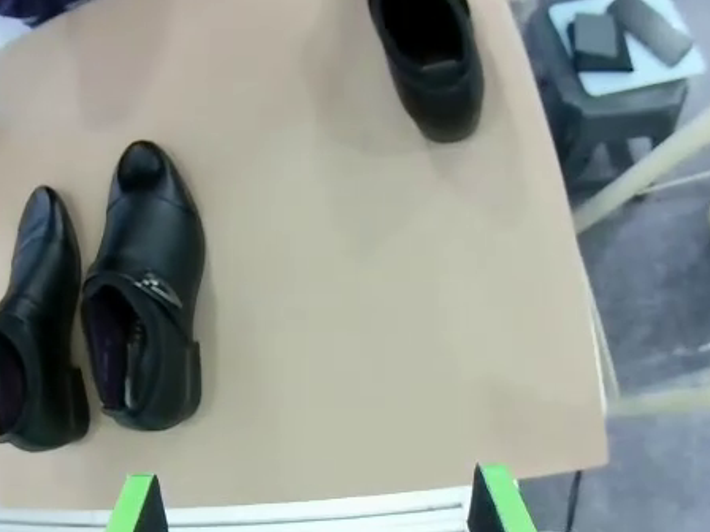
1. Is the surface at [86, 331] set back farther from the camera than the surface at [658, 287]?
no
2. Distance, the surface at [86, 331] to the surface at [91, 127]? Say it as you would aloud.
ten inches
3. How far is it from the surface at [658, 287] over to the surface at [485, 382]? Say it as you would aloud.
forty inches
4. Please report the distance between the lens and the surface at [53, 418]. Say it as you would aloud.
eighteen inches
